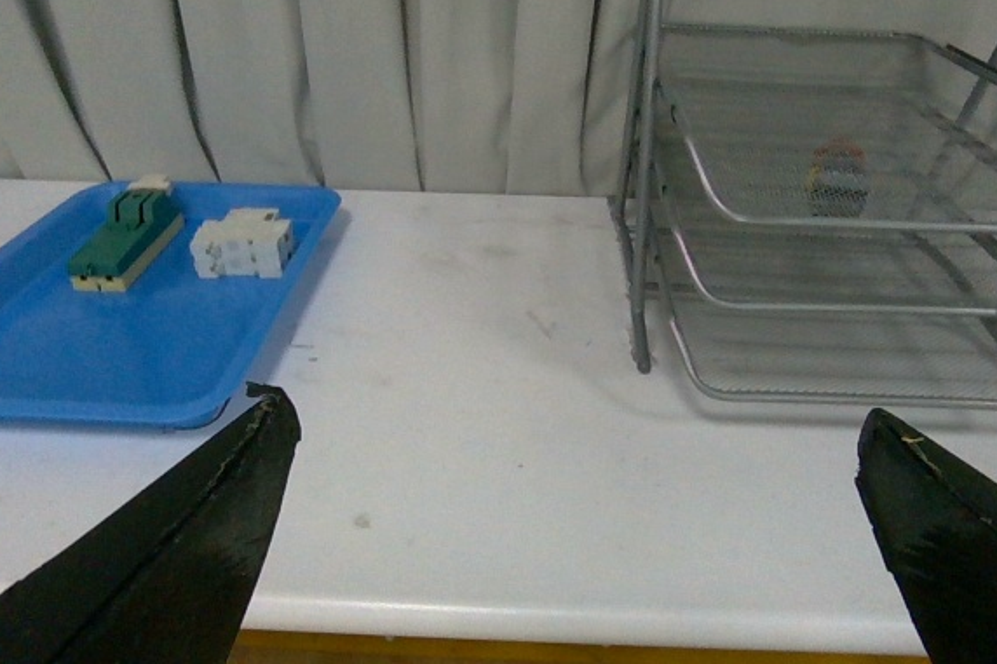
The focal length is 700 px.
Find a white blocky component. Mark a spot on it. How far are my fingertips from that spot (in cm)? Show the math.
Where the fingertips would meet: pixel (564, 402), depth ~ 10.2 cm
White blocky component: pixel (250, 241), depth ~ 58.3 cm
Ahead = object depth - fingertip depth = 58.3 - 10.2 = 48.1 cm
Right of the fingertips ~ -22.2 cm
Down from the fingertips ~ -3.4 cm
Distance = sqrt(ahead**2 + right**2 + down**2) = sqrt(48.1**2 + (-22.2)**2 + (-3.4)**2) = 53.1 cm
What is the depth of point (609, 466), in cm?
42.8
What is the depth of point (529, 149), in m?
0.704
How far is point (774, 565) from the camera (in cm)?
37.0
